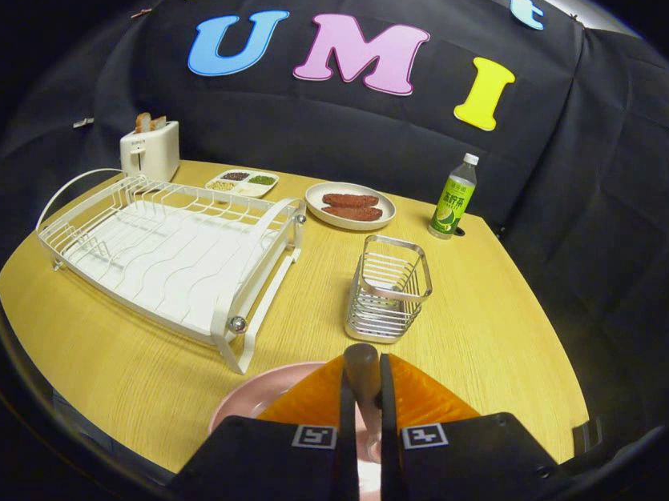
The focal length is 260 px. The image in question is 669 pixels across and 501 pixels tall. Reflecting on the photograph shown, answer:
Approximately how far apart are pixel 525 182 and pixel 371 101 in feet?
2.149

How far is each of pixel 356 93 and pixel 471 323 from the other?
0.695 metres

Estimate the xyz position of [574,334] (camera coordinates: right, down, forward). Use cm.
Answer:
(79.5, 33.7, 56.1)

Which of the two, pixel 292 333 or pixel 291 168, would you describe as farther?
pixel 291 168

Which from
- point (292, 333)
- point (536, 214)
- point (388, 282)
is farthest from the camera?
point (536, 214)

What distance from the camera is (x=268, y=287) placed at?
1.164 ft

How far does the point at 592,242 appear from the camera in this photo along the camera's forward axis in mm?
525

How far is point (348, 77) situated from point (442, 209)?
1.619ft

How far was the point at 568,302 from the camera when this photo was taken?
606mm

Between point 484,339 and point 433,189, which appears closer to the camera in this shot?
point 484,339

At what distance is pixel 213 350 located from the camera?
253 mm

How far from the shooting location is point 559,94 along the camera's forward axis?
48.9 cm

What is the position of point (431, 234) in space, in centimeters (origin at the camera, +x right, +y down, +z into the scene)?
(20.9, -3.9, 54.2)

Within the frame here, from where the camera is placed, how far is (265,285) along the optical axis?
1.171ft

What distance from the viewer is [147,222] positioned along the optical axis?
16.01 inches

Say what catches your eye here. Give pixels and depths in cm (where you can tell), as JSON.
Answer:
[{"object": "tabletop", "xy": [492, 329], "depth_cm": 32.8}, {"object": "dark spoon handle", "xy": [362, 373]}, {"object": "pink plate", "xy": [243, 405]}, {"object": "wire basket", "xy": [388, 289]}, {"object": "white dish rack", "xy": [171, 253], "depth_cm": 35.5}]

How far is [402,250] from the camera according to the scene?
469 mm

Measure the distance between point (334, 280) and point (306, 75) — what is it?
0.633m
